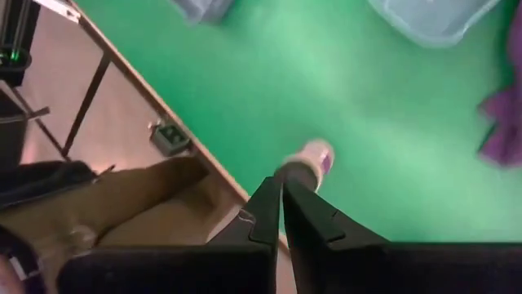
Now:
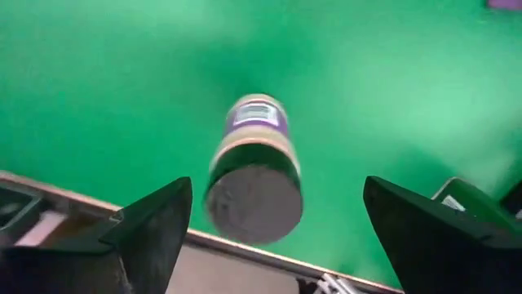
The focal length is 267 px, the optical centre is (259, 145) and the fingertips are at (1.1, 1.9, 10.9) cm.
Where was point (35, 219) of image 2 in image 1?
[181, 149]
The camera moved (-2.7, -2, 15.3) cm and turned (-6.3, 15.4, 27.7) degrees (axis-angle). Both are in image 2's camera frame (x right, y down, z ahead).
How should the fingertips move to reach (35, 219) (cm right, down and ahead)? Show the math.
Same point in image 1: (181, 149)
Lens distortion: small
Without the rotation = (181, 149) rotated by (6.3, -15.4, -27.7) degrees = (103, 178)
Shift in x = 103 - 35 = 68 px
Pixels from centre = 103 - 259 = -156 px
Depth = (focal length * move right - pixels from centre * move ahead) / shift = (267 * (-2.7) - (-156) * 15.3) / 68 = (-720.9 - (-2386.8)) / 68 = 1665.9 / 68 = 24.5 cm
Right of the camera ~ -20.8 cm
Down from the camera ~ 6.9 cm
From the fingertips = (right, down, depth) - fingertips = (-20.8, 6.9, 24.5) - (1.1, 1.9, 10.9) = (-21.9, 5.0, 13.6) cm
Would closing now pinch that exact spot? no
